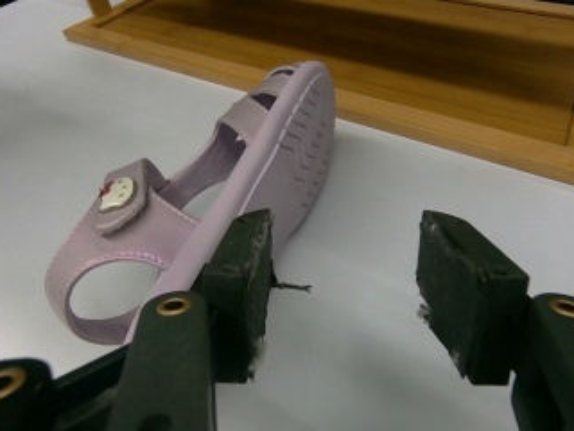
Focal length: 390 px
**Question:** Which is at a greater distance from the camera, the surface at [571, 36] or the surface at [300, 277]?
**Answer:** The surface at [571, 36].

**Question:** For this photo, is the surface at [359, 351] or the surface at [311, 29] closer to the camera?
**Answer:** The surface at [359, 351].

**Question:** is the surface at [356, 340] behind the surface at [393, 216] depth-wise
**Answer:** No.

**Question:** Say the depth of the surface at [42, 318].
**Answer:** 7.5 inches.

